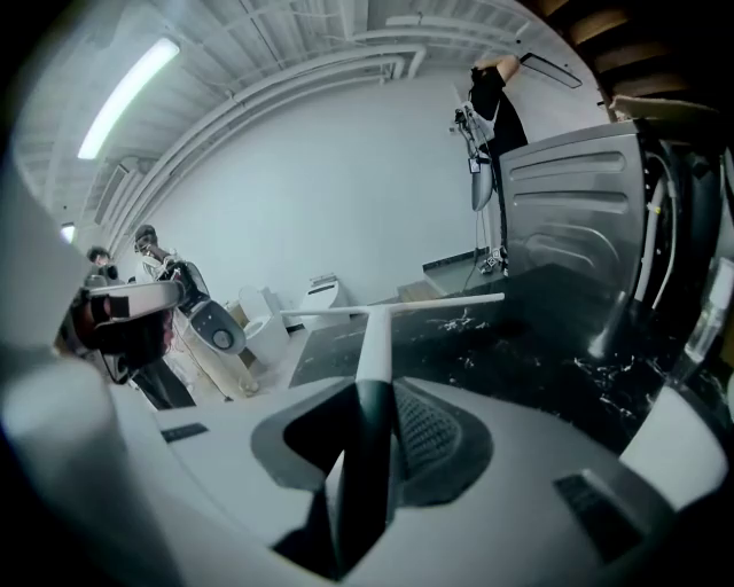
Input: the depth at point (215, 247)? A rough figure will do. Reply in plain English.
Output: The camera is separated from point (215, 247) by 66 in.
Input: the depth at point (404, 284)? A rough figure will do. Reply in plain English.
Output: The camera is separated from point (404, 284) by 80 in.
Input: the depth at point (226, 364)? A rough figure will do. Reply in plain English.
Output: The camera is separated from point (226, 364) by 45 in.
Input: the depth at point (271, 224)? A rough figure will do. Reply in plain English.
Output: The camera is separated from point (271, 224) by 66 in.
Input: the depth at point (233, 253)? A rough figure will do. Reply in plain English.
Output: The camera is separated from point (233, 253) by 69 in.
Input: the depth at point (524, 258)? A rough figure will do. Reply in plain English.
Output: The camera is separated from point (524, 258) by 21 in.
